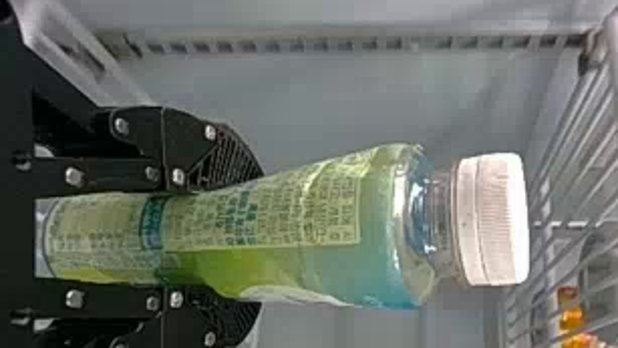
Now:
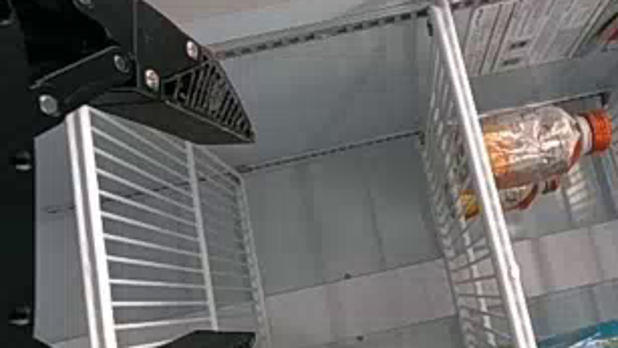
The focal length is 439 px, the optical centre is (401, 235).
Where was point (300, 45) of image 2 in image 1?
[378, 54]
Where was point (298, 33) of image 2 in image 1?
[379, 34]
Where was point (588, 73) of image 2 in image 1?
out of view
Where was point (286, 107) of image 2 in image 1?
[342, 152]
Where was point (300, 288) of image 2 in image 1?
out of view
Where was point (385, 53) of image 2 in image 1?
[497, 99]
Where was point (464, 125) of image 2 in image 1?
out of view
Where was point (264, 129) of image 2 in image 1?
hidden
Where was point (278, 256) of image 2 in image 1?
[286, 341]
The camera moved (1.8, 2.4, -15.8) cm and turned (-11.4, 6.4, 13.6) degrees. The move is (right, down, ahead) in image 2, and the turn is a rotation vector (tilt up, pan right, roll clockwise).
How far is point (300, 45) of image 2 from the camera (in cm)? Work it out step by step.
Same point in image 1: (378, 54)
Lens distortion: small
Corrected for the turn = (378, 54) rotated by (11.4, -6.4, -13.6) degrees = (264, -44)
Shift in y = -44 − 45 = -89 px
Pixels from centre = -44 − 235 = -279 px
Depth = (focal length × move down − pixels from centre × move ahead) / shift = (439 × 2.4 − (-279) × (-15.8)) / (-89) = (1053.6 − 4408.2) / (-89) = -3354.6 / (-89) = 37.7 cm
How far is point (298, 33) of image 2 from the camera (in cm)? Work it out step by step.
Same point in image 1: (379, 34)
Lens distortion: small
Corrected for the turn = (379, 34) rotated by (11.4, -6.4, -13.6) degrees = (259, -69)
Shift in y = -69 − 33 = -102 px
Pixels from centre = -69 − 235 = -304 px
Depth = (focal length × move down − pixels from centre × move ahead) / shift = (439 × 2.4 − (-304) × (-15.8)) / (-102) = (1053.6 − 4803.2) / (-102) = -3749.6 / (-102) = 36.8 cm
